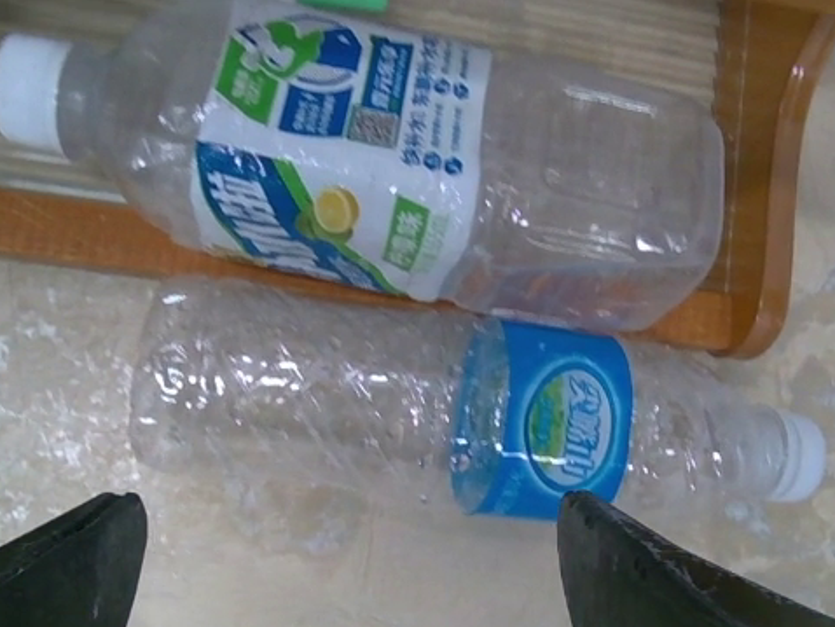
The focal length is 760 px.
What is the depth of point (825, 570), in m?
0.29
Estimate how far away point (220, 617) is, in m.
0.26
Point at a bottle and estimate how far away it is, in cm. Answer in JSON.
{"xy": [388, 159], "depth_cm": 18.6}
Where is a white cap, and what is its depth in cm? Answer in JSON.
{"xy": [28, 55], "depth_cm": 19.8}
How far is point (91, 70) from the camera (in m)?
0.20
